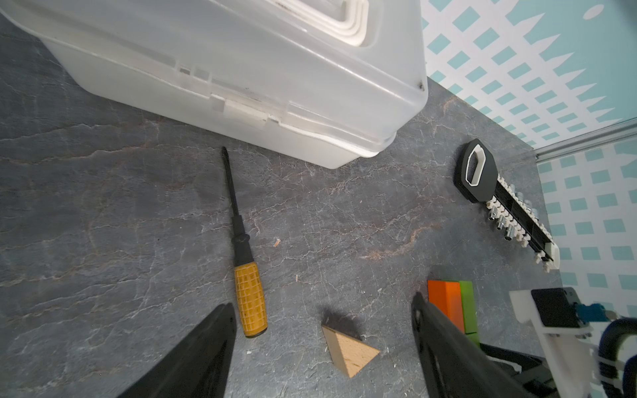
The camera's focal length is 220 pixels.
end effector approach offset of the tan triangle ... 6 cm
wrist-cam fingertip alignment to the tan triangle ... right 2 cm and down 13 cm
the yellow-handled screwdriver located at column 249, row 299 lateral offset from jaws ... left 6 cm
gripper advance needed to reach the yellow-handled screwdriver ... 6 cm
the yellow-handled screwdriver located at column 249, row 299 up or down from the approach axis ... down
